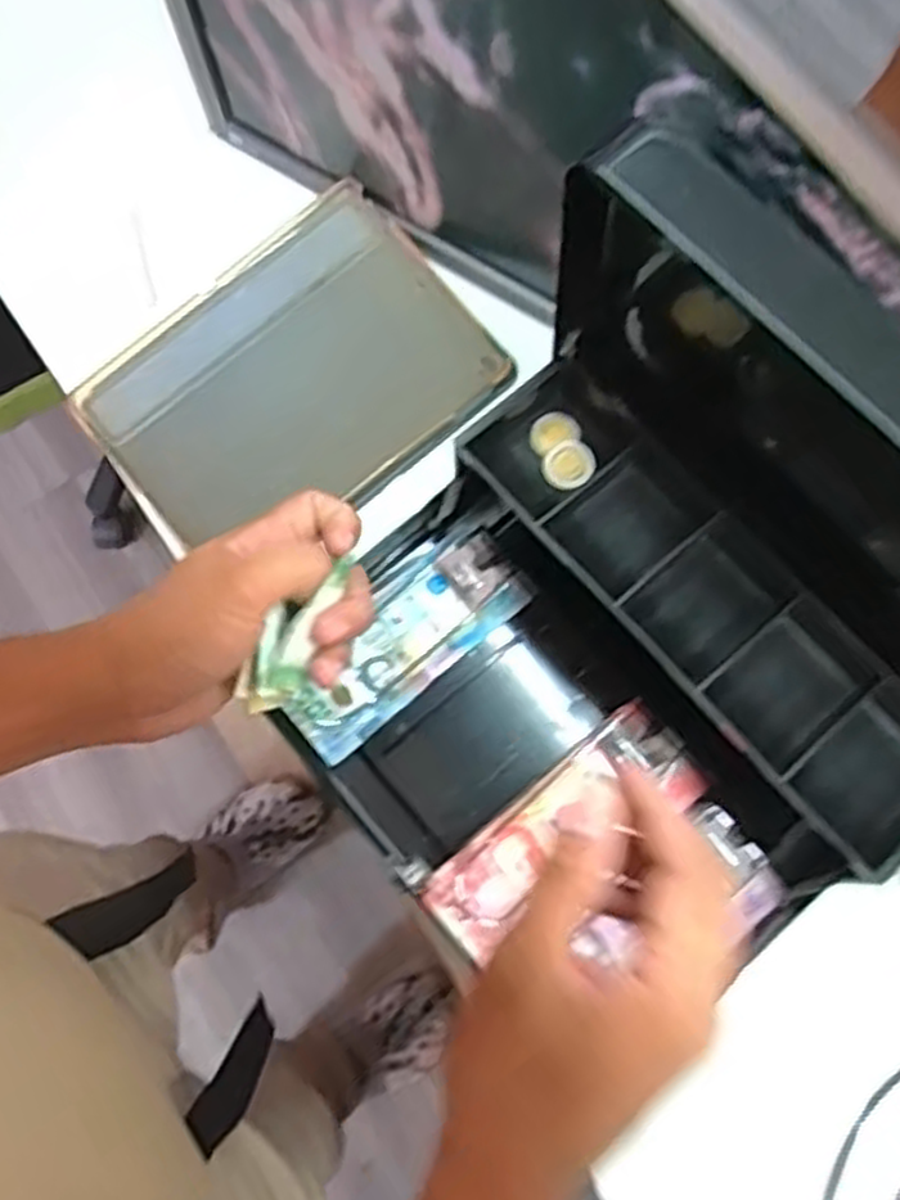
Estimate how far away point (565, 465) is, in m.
0.518
